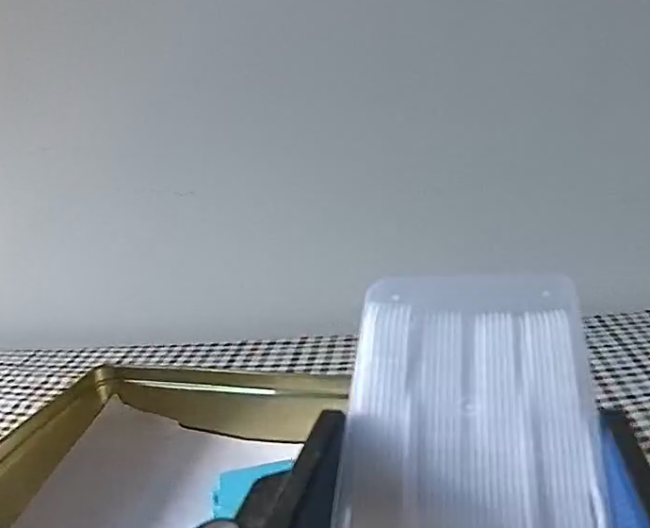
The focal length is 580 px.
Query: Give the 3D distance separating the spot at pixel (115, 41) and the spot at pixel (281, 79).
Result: Around 173 millimeters.
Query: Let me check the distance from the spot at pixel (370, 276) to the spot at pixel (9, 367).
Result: Just about 373 millimeters.
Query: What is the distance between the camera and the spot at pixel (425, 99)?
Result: Roughly 492 millimeters.
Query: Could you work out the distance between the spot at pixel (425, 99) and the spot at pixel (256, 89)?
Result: Roughly 152 millimeters.
